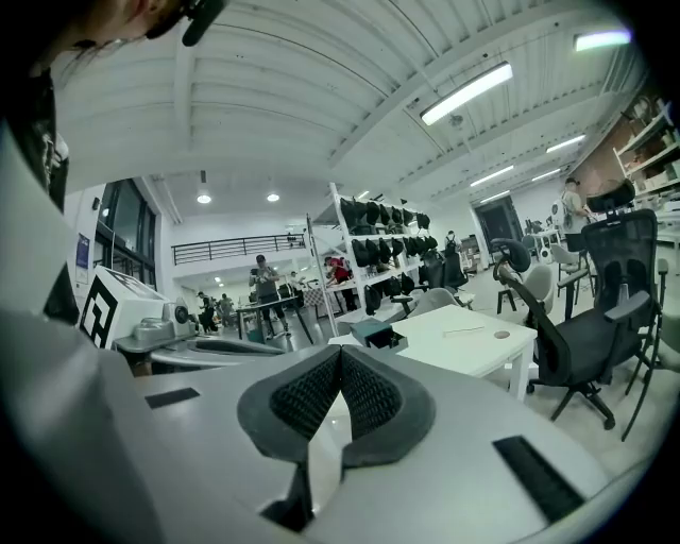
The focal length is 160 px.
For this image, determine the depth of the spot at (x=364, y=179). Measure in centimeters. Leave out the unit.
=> 309.9
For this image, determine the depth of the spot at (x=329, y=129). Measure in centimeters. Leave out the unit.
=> 170.3
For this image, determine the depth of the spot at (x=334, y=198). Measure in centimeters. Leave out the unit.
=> 146.2
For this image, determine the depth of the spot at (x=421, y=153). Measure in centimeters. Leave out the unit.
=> 246.3
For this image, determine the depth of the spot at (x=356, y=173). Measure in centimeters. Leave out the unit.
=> 286.7
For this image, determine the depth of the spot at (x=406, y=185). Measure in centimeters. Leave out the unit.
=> 334.6
